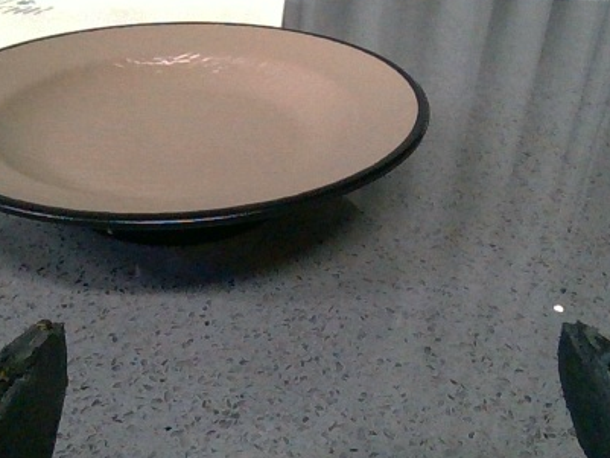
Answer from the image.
Q: Could you work out how far sideways the hand needs to shift to line up with the plate seen at column 143, row 127?
a: left by 2.5 inches
b: right by 2.5 inches
A: a: left by 2.5 inches
Q: How far forward along the tool axis does the plate seen at column 143, row 127 sit relative to the gripper's fingertips?
a: 8.3 inches
b: 3.8 inches
A: a: 8.3 inches
